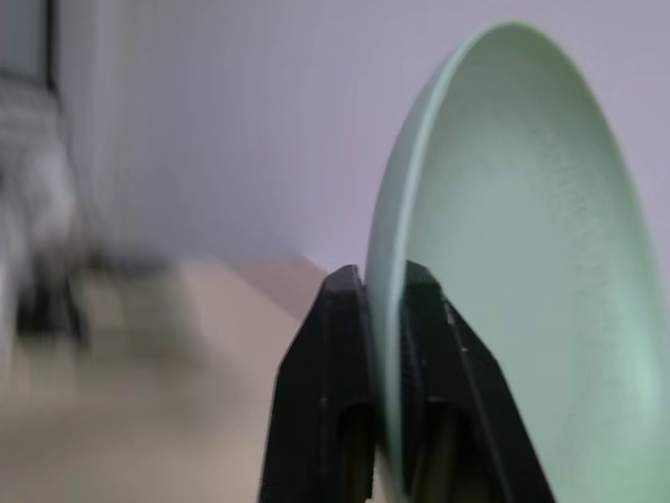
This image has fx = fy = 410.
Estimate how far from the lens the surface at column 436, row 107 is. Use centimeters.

8.0 cm

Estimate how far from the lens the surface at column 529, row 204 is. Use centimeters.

15.6 cm

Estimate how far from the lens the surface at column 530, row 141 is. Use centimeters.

15.0 cm

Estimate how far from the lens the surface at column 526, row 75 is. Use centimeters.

13.5 cm

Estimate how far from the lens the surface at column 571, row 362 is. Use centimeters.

17.4 cm

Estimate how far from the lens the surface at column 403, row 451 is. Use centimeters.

6.4 cm

